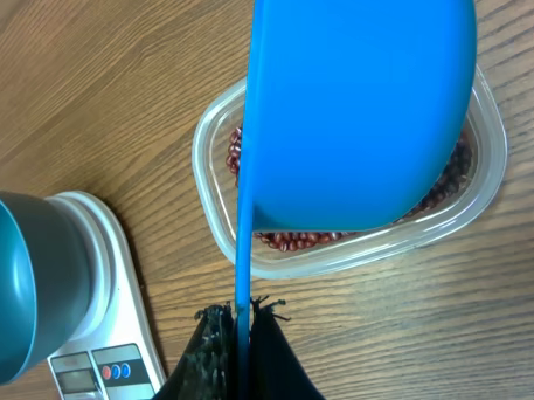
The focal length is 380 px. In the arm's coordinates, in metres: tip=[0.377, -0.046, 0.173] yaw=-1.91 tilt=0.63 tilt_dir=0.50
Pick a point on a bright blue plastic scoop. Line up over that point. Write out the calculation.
Bright blue plastic scoop: pixel (362, 47)
Going straight down, the gripper lands at: (355, 253)
Error right in the image ≈ 0.028 m
Error up in the image ≈ 0.064 m
Image right, in the arm's axes = (cos(yaw), sin(yaw)) = (cos(-1.91), sin(-1.91)) = (-0.333, -0.943)
Image up, in the arm's axes = (-sin(yaw), cos(yaw)) = (0.943, -0.333)
Move = error right × image right + error up × image up = 0.028 × (-0.333, -0.943) + 0.064 × (0.943, -0.333) = (0.051, -0.048) m
New position = tip + move = (0.377, -0.046) + (0.051, -0.048) = (0.428, -0.094) m
Length of the move = √(0.051² + (-0.048)²) = 0.070 m
Lined up already (within 0.02 m)? 0.070 ≥ 0.02, so no
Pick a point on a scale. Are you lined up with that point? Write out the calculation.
Scale: pixel (105, 365)
Going straight down, the gripper lands at: (355, 253)
Error right in the image ≈ -0.251 m
Error up in the image ≈ -0.144 m
Image right, in the arm's axes = (cos(yaw), sin(yaw)) = (cos(-1.91), sin(-1.91)) = (-0.333, -0.943)
Image up, in the arm's axes = (-sin(yaw), cos(yaw)) = (0.943, -0.333)
Move = error right × image right + error up × image up = -0.251 × (-0.333, -0.943) + (-0.144) × (0.943, -0.333) = (-0.052, 0.285) m
New position = tip + move = (0.377, -0.046) + (-0.052, 0.285) = (0.325, 0.239) m
Length of the move = √((-0.052)² + 0.285²) = 0.290 m
Lined up (within 0.02 m)? 0.290 ≥ 0.02, so no
